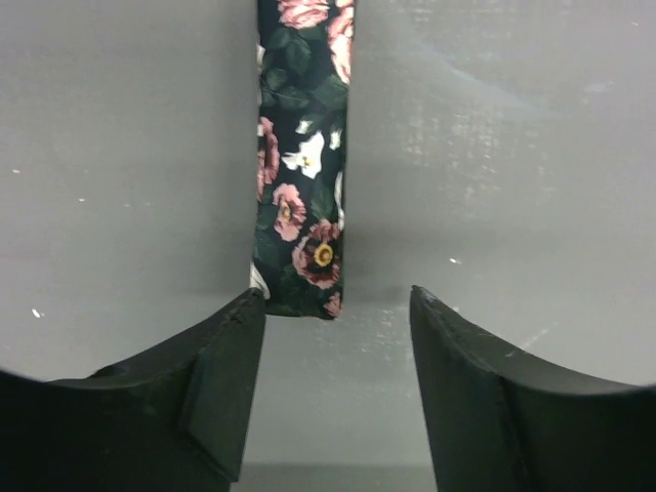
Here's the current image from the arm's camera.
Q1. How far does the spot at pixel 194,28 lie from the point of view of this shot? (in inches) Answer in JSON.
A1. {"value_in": 5.6}

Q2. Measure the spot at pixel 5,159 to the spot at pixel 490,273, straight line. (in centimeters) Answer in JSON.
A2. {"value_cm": 20.1}

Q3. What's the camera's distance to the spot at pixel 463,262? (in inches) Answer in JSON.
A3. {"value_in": 6.4}

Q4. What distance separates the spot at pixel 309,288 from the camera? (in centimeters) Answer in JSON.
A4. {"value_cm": 13.9}

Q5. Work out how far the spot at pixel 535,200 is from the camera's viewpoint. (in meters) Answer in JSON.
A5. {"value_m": 0.154}

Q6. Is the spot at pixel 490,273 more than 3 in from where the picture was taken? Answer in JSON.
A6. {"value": true}

